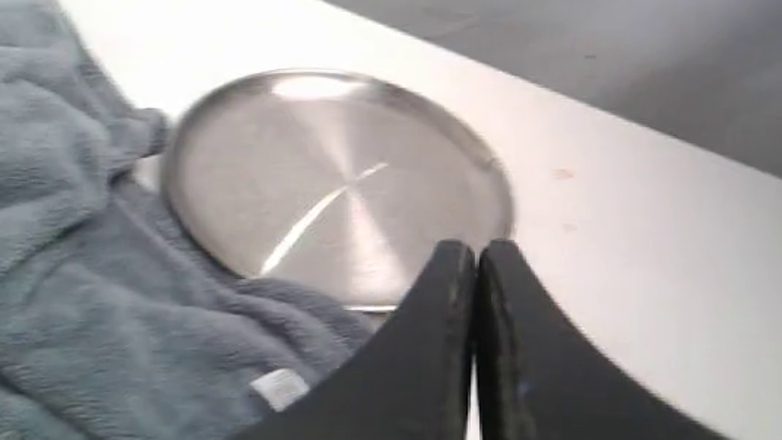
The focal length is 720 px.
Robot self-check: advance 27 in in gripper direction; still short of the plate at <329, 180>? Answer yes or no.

No

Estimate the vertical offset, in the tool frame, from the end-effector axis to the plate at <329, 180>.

Down: 15.7 cm

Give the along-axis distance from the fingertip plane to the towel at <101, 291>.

About 24.4 cm

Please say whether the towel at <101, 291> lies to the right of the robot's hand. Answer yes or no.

No

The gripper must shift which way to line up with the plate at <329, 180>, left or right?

Left

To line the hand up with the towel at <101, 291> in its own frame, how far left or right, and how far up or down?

Left: 19.9 cm; down: 14.9 cm

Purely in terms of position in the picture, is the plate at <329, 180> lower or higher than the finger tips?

Higher

